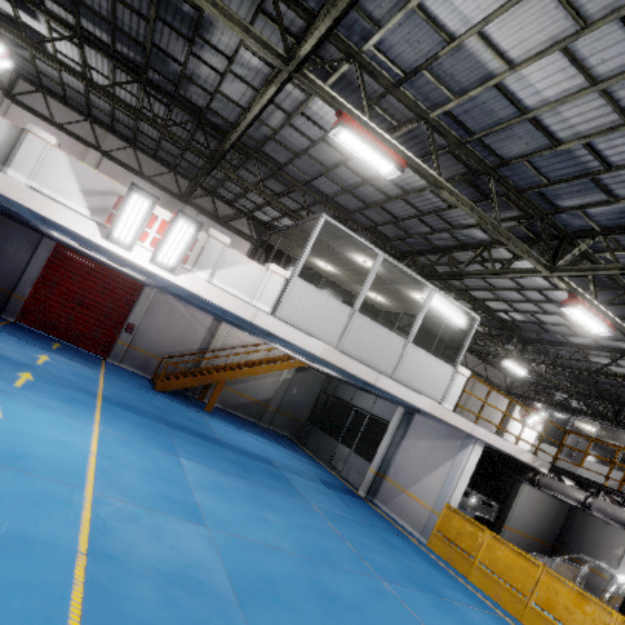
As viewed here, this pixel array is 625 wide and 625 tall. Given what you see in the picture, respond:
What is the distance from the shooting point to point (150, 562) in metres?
6.35

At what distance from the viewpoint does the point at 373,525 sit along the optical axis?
14373 millimetres

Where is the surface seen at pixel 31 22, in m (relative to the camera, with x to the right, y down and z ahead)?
(-8.40, -8.59, 15.99)

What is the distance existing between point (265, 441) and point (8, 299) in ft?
39.9

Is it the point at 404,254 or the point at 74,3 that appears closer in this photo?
the point at 74,3

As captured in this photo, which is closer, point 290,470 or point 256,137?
point 256,137

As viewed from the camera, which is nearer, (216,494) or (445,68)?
(445,68)

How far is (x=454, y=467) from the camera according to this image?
15656 mm

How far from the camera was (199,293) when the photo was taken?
1201 centimetres

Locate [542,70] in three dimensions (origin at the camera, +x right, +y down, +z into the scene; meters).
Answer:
(3.71, -3.84, 8.13)

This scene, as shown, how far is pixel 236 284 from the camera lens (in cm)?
1245

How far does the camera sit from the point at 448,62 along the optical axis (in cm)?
900

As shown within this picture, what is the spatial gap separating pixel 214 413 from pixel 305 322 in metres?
10.8

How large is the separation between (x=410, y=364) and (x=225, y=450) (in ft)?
21.0

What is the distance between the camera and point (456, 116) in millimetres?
10228

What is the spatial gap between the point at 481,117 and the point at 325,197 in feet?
27.4

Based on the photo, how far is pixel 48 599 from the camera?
4.77 m

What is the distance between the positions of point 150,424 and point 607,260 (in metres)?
13.2

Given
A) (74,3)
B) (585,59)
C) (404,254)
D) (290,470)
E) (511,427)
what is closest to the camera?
(585,59)

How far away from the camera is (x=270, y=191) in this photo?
65.8 feet

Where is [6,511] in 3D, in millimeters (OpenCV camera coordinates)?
(-3776, 2496, 6062)

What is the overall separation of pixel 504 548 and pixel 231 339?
15882 mm

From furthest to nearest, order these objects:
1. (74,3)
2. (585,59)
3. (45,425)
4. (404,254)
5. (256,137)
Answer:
(404,254) → (256,137) → (74,3) → (45,425) → (585,59)
